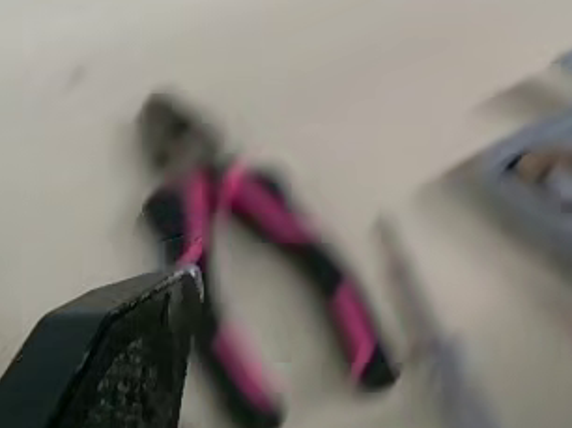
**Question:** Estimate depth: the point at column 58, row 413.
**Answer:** 6.6 centimetres

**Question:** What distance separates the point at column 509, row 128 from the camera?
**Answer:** 29.6 centimetres

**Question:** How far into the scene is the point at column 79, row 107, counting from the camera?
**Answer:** 29.7 centimetres

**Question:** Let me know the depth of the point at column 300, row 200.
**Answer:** 25.6 centimetres

